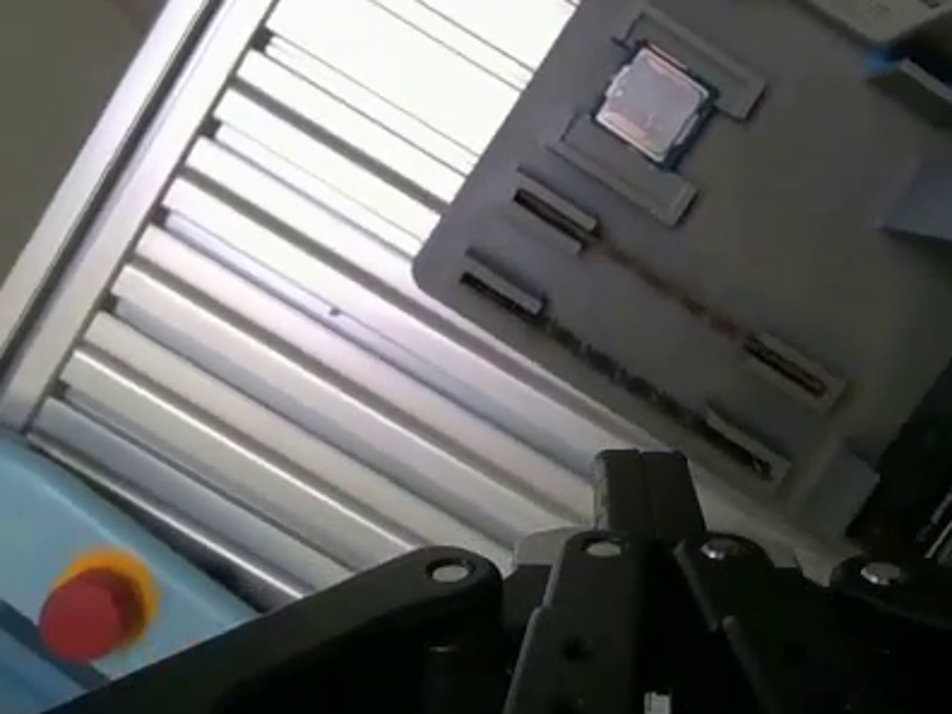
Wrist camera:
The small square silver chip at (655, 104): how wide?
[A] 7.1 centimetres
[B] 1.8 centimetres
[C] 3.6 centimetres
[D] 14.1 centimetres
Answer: [C] 3.6 centimetres
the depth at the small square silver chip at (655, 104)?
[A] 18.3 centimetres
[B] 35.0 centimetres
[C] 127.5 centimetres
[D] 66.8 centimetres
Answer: [B] 35.0 centimetres
